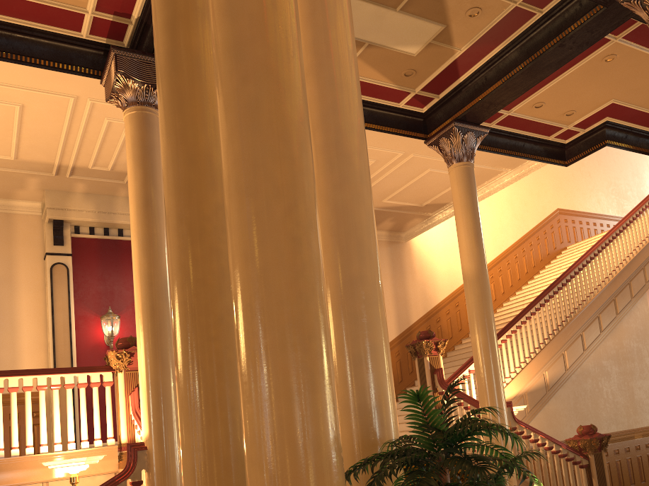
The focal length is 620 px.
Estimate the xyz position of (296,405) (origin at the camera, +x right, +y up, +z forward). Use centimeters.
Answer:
(-9, -55, 204)

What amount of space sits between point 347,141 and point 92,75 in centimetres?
441

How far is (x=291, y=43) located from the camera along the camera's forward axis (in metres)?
2.51

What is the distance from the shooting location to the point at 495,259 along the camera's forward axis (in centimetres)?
1562

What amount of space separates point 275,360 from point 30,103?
7.22 m

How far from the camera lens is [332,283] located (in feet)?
11.0

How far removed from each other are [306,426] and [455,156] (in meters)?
7.12

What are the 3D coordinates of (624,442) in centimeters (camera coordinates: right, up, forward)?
(556, -362, 1051)

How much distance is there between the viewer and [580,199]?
1801 cm

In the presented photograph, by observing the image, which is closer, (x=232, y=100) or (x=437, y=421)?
(x=232, y=100)

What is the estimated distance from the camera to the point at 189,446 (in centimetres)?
273

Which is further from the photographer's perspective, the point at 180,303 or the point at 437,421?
the point at 180,303

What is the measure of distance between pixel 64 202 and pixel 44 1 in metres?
4.73

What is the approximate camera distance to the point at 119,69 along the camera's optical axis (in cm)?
649

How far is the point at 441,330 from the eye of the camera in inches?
555

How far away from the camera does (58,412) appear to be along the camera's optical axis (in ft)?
21.5

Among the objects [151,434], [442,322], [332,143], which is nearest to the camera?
[332,143]

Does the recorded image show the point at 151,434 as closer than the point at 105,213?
Yes

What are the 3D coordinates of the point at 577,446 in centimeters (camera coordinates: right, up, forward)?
(372, -292, 836)

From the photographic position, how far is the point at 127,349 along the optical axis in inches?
276

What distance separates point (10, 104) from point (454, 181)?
562cm

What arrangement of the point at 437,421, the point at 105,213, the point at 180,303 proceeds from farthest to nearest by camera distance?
the point at 105,213 → the point at 180,303 → the point at 437,421

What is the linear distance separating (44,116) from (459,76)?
5255mm
